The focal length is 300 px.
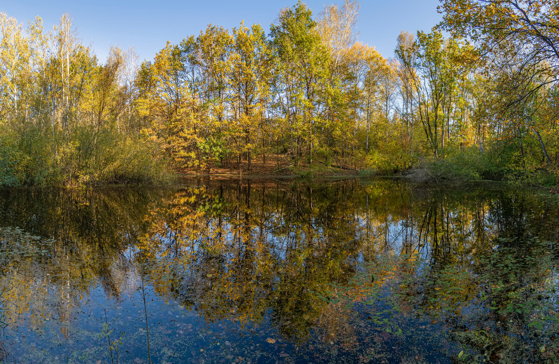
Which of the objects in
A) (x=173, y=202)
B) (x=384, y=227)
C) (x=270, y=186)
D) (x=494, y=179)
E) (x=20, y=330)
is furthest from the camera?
(x=494, y=179)

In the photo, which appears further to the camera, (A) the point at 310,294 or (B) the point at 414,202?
(B) the point at 414,202

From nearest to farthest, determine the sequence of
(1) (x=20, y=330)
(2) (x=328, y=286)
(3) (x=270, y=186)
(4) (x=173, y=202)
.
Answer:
(1) (x=20, y=330) → (2) (x=328, y=286) → (4) (x=173, y=202) → (3) (x=270, y=186)

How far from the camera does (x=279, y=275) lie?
17.5 feet

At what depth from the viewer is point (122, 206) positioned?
481 inches

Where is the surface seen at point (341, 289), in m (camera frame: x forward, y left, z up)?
(4.82, -1.01, -1.75)

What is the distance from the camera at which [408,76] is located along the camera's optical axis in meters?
29.1

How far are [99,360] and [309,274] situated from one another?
338 cm

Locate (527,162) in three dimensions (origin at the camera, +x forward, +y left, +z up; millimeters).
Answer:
(17844, -14953, 1168)

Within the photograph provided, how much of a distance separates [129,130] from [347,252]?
24670 millimetres

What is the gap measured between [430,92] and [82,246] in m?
29.1

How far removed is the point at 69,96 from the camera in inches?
760

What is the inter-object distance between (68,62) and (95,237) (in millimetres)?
16376

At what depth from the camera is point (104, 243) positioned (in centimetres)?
718

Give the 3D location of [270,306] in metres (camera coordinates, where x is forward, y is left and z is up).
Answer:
(4.20, 0.13, -1.76)

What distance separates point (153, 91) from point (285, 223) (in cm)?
2489

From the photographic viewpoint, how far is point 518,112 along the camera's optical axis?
8.23 metres

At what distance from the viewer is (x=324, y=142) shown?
116ft

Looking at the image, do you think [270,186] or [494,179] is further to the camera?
[494,179]

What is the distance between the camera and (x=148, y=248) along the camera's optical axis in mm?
6809

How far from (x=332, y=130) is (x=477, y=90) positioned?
551 inches

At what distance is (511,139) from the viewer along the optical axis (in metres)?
18.9

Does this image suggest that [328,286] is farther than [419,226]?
No
